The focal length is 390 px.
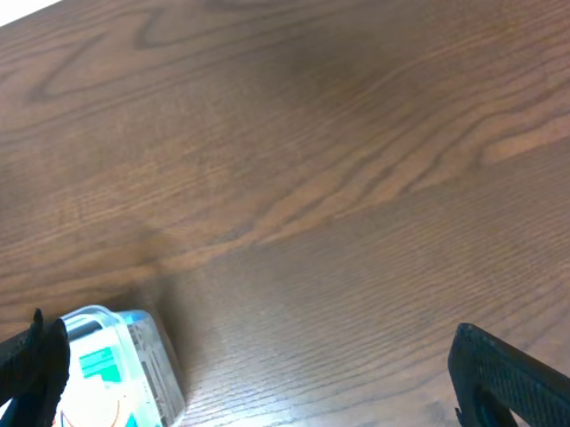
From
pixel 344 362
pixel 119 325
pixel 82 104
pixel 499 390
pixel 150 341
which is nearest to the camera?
pixel 499 390

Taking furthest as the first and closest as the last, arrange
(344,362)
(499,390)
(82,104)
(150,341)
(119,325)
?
(82,104), (344,362), (150,341), (119,325), (499,390)

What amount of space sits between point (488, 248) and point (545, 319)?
74mm

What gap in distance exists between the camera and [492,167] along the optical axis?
0.366 m

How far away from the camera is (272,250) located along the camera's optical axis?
14.55 inches

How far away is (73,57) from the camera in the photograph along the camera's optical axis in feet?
1.358

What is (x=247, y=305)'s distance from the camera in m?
0.364

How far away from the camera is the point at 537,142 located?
36.6 cm

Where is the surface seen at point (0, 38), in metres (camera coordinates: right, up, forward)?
(-0.333, 0.206, 0.425)

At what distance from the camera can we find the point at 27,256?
38.6cm

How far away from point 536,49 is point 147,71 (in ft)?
1.268

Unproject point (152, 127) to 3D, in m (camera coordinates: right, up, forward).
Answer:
(-0.139, 0.091, 0.396)

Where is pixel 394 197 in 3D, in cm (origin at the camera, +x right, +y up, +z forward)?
(10.2, 1.5, 36.8)

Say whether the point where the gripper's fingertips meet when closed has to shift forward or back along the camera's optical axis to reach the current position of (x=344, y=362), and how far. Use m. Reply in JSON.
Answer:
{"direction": "forward", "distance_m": 0.257}

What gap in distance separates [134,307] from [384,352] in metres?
0.240

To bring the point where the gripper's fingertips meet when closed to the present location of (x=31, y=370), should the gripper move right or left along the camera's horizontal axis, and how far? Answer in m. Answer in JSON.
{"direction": "left", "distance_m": 0.046}

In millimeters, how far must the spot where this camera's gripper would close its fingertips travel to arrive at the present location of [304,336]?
275

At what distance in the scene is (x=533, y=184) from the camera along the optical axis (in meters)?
0.361

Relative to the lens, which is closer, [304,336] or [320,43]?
[304,336]

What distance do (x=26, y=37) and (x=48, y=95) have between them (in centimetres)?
8.1

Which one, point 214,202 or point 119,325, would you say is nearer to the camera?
point 119,325

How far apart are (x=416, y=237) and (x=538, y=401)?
0.300 metres

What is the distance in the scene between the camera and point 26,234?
15.34 inches

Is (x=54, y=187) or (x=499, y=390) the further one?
(x=54, y=187)

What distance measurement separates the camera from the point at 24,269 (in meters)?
0.385

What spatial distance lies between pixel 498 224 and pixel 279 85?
0.800ft

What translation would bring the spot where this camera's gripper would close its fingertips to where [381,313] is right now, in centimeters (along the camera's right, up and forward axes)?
(9.4, -5.6, 26.0)
